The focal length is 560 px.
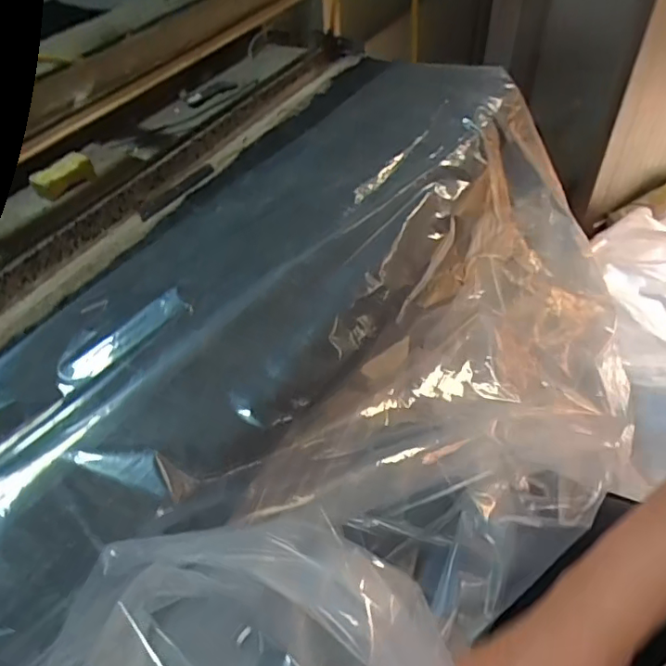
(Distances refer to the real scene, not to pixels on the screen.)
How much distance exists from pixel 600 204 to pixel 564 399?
45.83 inches

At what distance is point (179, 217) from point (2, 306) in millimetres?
154

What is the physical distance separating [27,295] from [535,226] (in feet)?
1.764

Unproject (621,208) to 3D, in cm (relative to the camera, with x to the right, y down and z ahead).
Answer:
(75.0, -32.5, 144.8)

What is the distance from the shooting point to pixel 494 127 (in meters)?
0.581

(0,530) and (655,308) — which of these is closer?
(0,530)

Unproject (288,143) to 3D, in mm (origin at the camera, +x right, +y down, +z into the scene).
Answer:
(-44, -190, 557)

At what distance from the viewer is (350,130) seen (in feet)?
1.873

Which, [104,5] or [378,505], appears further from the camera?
[104,5]

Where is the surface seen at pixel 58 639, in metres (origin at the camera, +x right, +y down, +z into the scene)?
(-0.113, 0.127, 0.230)

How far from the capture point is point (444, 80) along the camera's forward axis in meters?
0.605

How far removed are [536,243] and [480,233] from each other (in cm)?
18.6

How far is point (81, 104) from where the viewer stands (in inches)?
16.94

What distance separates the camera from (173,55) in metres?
0.467

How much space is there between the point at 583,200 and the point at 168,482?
142.5 centimetres

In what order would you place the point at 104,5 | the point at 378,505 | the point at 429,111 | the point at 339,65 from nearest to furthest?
the point at 378,505
the point at 429,111
the point at 339,65
the point at 104,5

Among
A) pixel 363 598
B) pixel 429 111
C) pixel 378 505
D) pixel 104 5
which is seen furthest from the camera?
pixel 104 5

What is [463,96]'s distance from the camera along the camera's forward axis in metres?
0.592

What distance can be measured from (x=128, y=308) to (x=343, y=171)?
0.236 meters

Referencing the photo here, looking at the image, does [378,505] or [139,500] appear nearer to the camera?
[139,500]

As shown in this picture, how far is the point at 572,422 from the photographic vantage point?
1.578 feet

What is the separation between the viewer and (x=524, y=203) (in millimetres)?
640

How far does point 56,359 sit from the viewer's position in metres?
0.372
